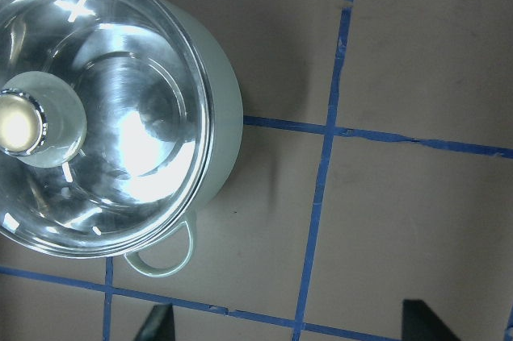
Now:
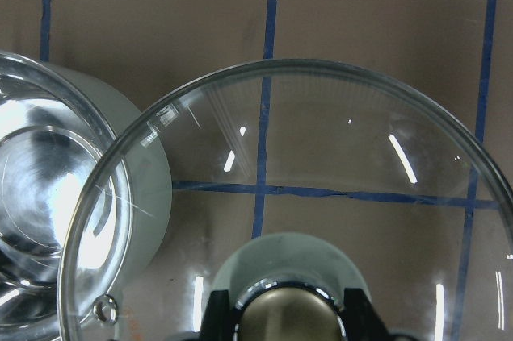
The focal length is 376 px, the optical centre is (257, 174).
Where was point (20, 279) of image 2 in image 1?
[102, 198]
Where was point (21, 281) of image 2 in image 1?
[102, 200]
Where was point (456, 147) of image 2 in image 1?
out of view
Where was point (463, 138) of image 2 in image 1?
out of view
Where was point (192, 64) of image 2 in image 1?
out of view
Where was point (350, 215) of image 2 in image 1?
[421, 163]
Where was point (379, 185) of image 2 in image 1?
[457, 134]
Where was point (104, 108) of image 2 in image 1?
[189, 31]
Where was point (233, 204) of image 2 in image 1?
[301, 143]
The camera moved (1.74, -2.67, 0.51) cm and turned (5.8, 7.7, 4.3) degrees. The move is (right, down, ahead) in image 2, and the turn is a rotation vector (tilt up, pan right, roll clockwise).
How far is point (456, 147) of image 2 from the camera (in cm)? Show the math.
In image 1: out of view, so can't triangulate
Depth ≈ 19.3 cm
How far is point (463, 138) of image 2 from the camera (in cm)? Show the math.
In image 1: out of view, so can't triangulate
Depth ≈ 18.8 cm
